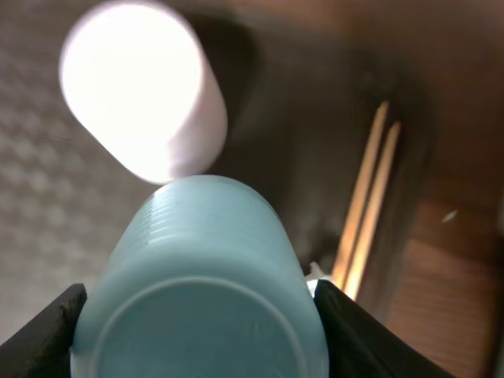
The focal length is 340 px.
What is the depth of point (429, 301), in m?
0.20
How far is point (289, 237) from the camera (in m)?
0.21
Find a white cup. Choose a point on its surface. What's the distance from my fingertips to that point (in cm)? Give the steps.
Where the fingertips would meet: at (205, 312), depth ≈ 9.5 cm
White cup: at (138, 80), depth ≈ 13.3 cm
Ahead = object depth − fingertip depth = 13.3 − 9.5 = 3.8 cm
Right of the fingertips ≈ -2.6 cm
Down from the fingertips ≈ -7.7 cm
Straight-line distance = √(ahead² + right² + down²) = √(3.8² + (-2.6)² + (-7.7)²) = 9.0 cm
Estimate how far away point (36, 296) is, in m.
0.21
